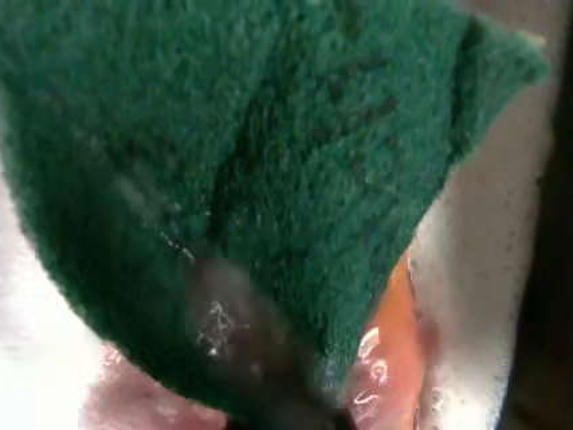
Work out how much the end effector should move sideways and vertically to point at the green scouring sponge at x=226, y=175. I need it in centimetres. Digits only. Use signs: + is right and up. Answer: [-1.1, 5.1]
